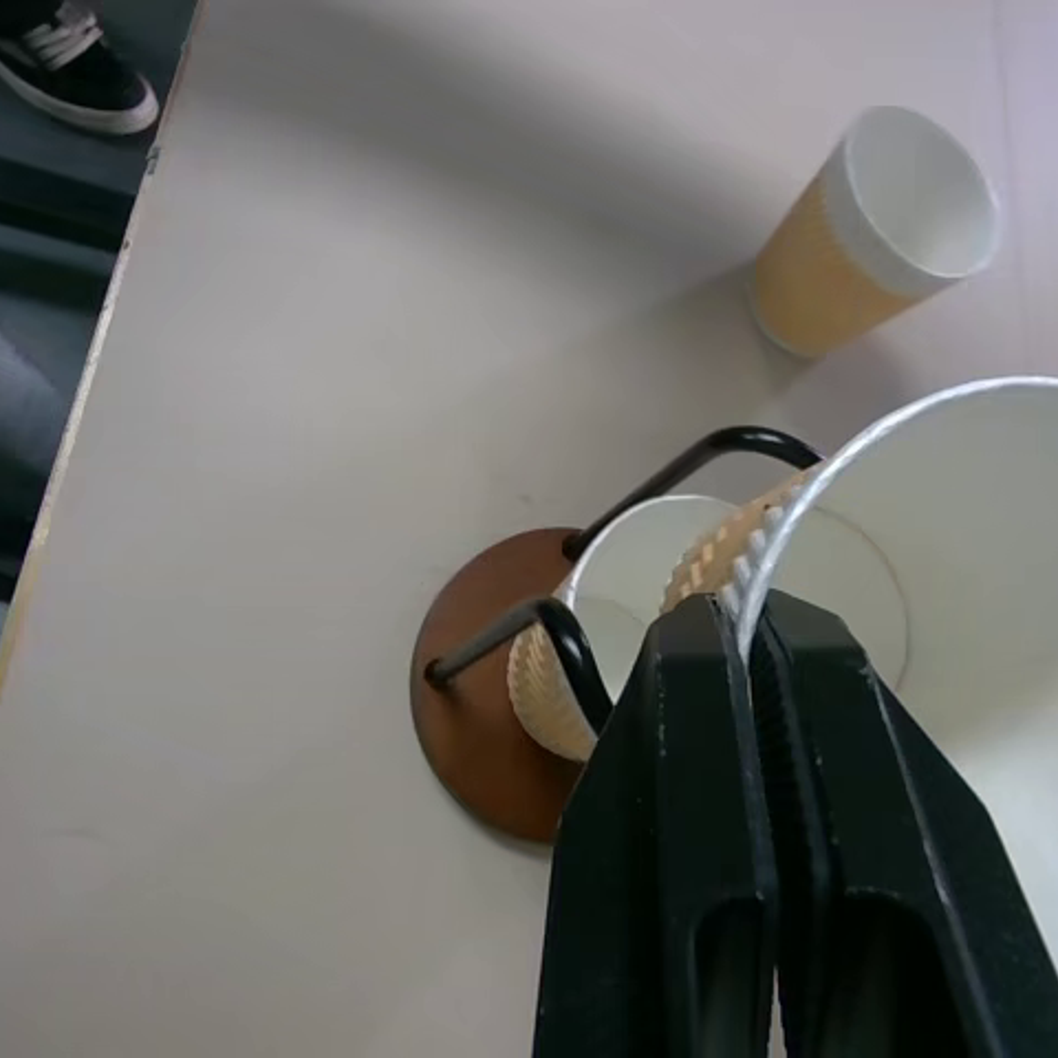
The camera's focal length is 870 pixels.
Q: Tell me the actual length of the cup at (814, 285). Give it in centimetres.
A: 10.2
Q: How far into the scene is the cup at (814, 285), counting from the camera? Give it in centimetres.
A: 34.4
